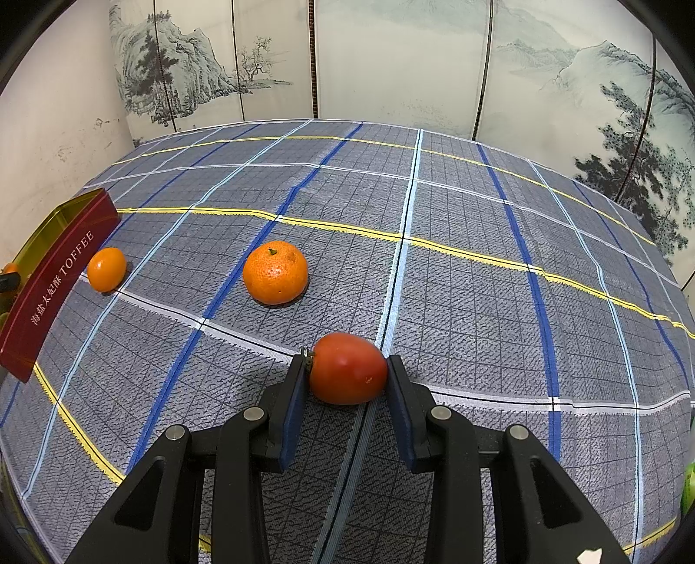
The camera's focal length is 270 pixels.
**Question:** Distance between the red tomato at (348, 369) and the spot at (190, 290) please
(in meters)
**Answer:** Somewhere around 0.127 m.

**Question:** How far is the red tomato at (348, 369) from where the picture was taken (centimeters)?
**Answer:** About 10.0 cm.

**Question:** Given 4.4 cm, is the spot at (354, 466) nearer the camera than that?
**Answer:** no

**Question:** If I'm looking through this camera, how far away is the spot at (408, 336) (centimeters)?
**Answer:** I'd estimate 14.0 cm.

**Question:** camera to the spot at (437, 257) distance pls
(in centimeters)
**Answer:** It's about 18.0 cm away.

